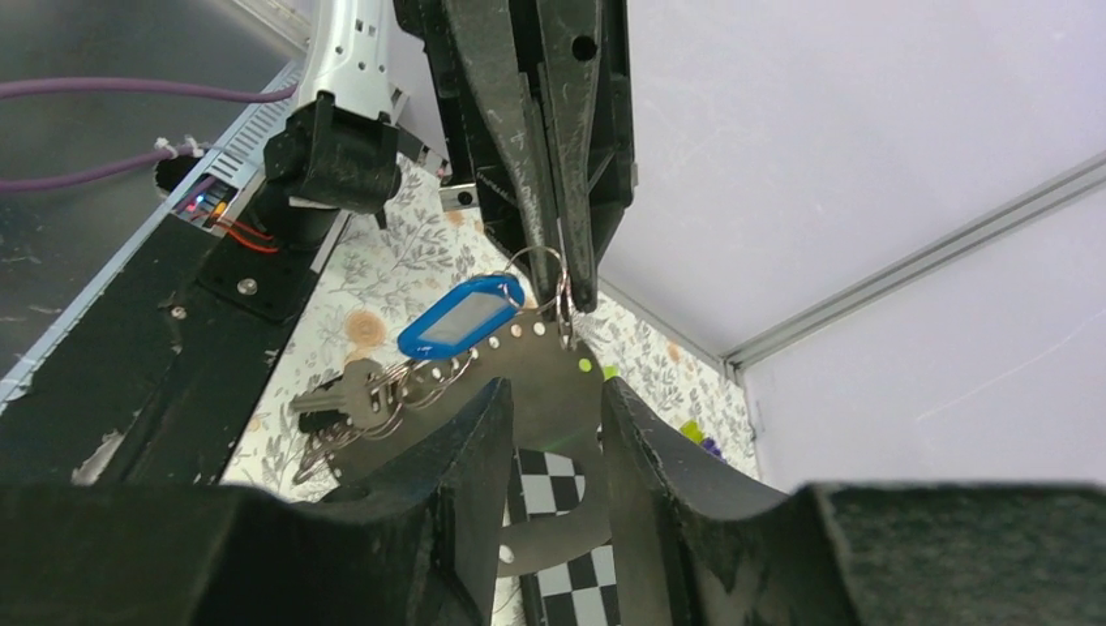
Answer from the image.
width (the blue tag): 0.016 m
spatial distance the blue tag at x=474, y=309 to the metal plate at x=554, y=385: 0.034 m
